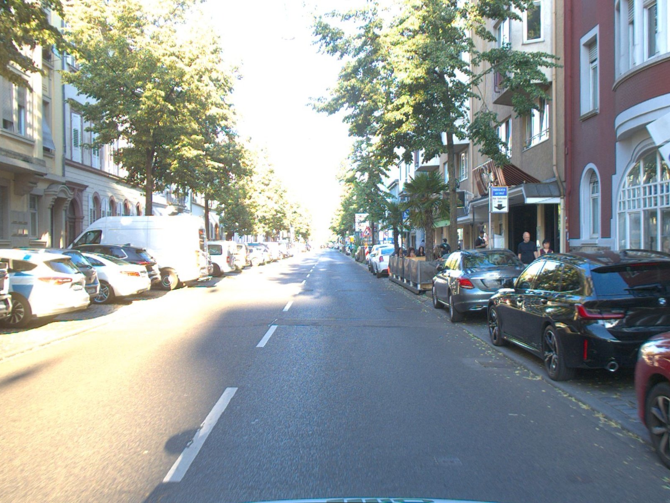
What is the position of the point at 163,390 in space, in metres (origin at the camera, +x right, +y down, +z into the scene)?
(-1.89, 1.47, 7.52)

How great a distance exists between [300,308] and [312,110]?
17.3 feet

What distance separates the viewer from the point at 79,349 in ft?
35.9

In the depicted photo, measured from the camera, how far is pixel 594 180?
19.8 metres

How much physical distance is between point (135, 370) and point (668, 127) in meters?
9.97

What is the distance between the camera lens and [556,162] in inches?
873

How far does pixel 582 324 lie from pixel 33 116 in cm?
2442

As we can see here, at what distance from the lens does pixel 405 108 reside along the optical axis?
18.1 m

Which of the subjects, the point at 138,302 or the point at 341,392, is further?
the point at 138,302

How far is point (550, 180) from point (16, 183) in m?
20.0

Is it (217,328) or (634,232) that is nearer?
(217,328)

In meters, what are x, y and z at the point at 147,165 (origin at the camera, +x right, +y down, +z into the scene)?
(-7.61, -3.33, 27.56)

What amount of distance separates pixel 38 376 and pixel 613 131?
1528cm

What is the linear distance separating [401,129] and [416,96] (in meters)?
0.94

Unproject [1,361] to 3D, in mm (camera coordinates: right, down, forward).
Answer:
(-4889, 1538, 10004)

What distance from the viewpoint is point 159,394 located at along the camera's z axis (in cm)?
728

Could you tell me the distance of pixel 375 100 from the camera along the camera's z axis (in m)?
17.9

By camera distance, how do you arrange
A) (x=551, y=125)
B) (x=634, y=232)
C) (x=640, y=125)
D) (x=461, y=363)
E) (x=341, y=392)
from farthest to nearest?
(x=551, y=125)
(x=634, y=232)
(x=640, y=125)
(x=461, y=363)
(x=341, y=392)

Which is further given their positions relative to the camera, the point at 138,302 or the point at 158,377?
the point at 138,302

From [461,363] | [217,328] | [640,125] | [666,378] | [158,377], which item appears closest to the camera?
[666,378]

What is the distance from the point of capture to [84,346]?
11.3 metres

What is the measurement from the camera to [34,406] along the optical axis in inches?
271

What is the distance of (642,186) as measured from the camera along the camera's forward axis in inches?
644
